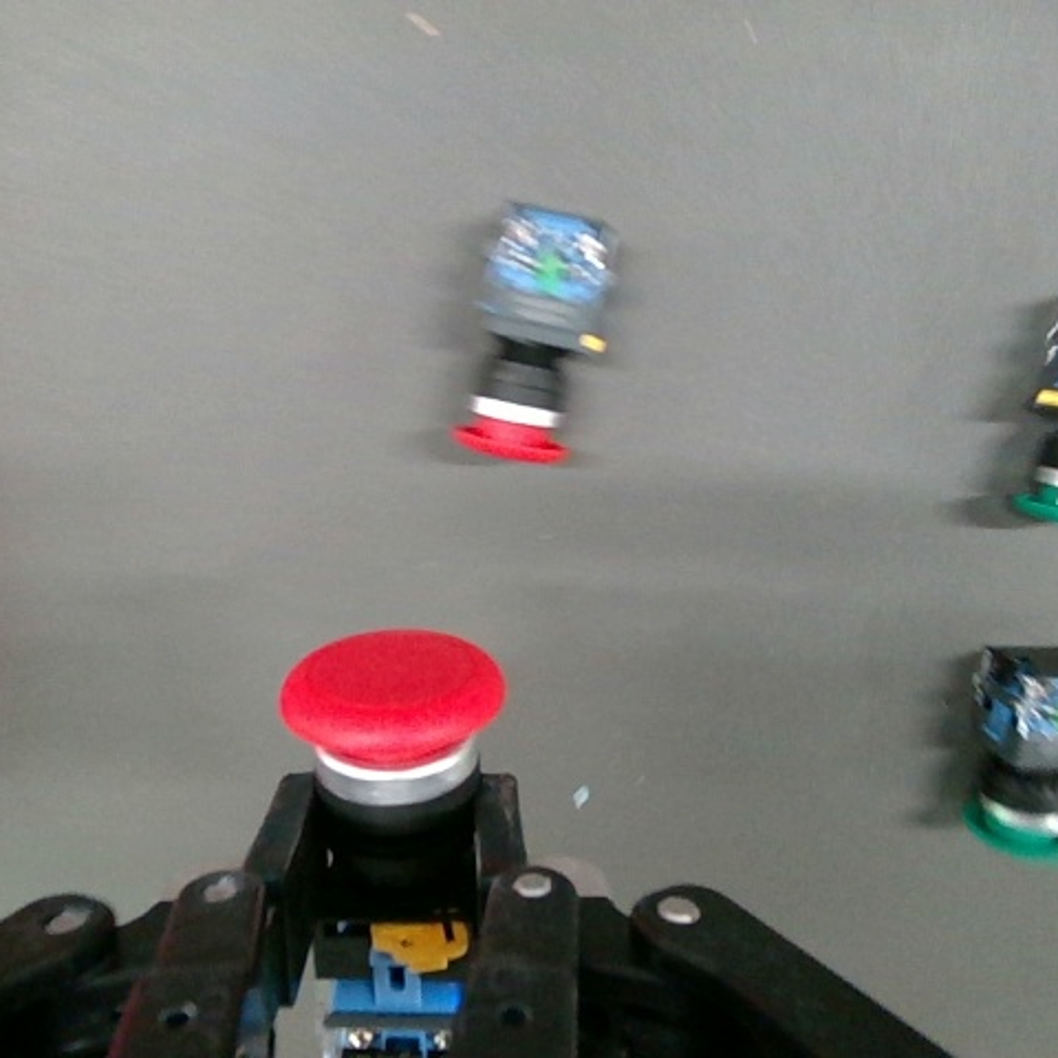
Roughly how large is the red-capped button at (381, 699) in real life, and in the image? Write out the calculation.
Actual span ~ 3.6 cm
Opposite edges: (283, 699), (503, 699)
Span in the image = 503 - 283 = 220 px
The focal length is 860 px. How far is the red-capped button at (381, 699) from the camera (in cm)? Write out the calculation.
Depth = focal length * actual span / span in the image = 860 * 3.6 / 220 = 14.1 cm
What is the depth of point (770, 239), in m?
0.28
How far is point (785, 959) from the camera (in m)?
0.10
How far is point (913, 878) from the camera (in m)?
0.36
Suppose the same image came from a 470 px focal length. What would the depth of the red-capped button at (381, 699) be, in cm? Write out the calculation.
Depth = focal length * actual span / span in the image = 470 * 3.6 / 220 = 7.7 cm
